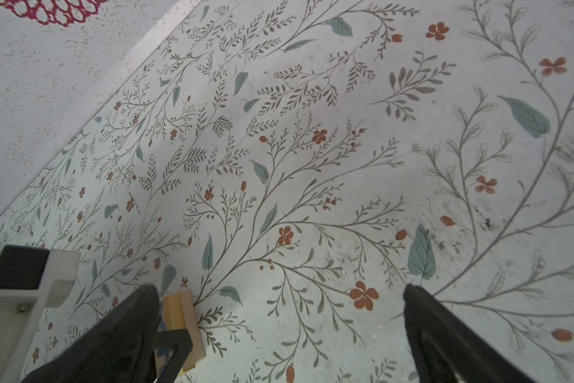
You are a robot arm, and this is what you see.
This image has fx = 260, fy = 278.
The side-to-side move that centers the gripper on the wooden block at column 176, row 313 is four inches left.
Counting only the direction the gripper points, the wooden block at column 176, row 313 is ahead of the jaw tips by three inches.
